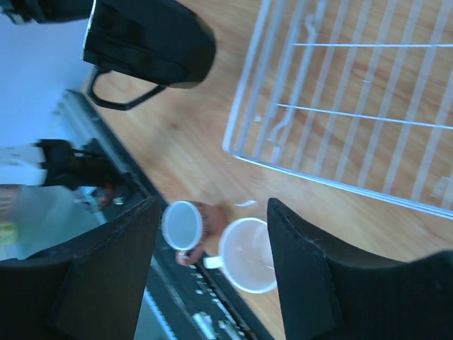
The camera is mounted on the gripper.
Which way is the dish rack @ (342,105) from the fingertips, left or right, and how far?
6.6 in to the right.
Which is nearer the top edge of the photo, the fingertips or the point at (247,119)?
The point at (247,119).
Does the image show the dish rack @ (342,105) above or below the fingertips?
Above.
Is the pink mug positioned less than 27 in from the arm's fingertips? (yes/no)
Yes.
